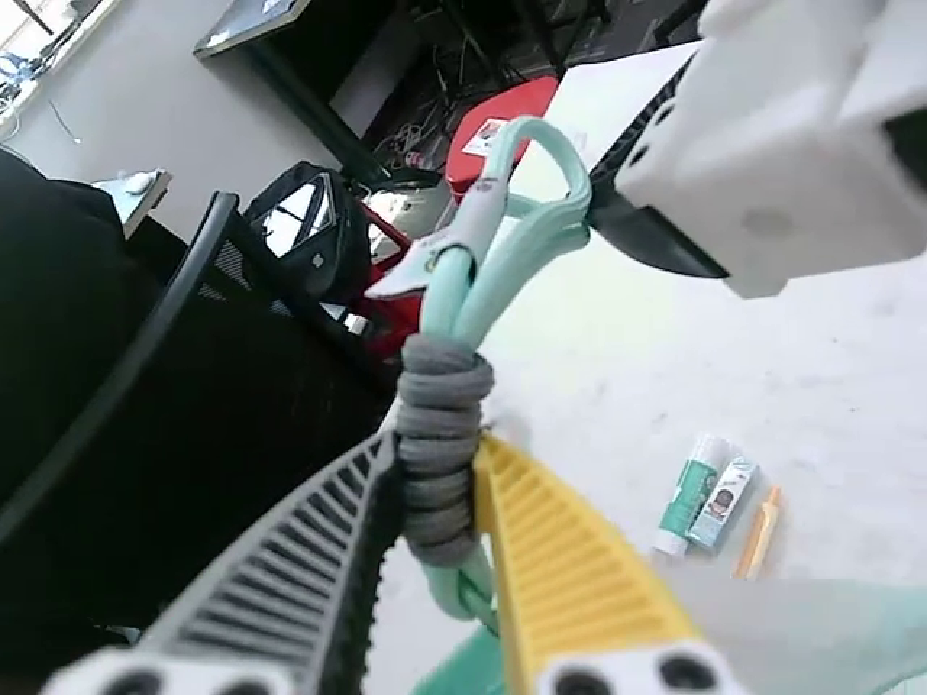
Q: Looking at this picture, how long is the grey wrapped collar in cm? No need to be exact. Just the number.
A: 4
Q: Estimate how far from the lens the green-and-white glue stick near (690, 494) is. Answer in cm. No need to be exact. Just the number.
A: 40
